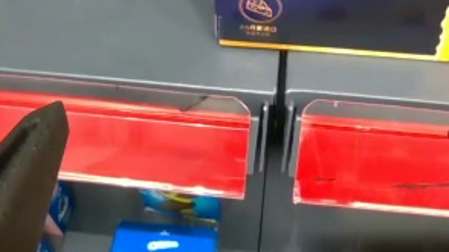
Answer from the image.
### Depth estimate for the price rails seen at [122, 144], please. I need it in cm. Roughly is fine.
about 22 cm

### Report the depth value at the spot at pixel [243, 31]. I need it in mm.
about 209 mm

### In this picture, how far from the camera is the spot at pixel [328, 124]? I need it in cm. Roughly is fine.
about 20 cm

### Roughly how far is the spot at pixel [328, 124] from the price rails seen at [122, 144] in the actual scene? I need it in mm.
about 88 mm

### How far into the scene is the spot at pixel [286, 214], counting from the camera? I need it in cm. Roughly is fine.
about 59 cm

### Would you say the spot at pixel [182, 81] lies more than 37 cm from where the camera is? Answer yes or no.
no

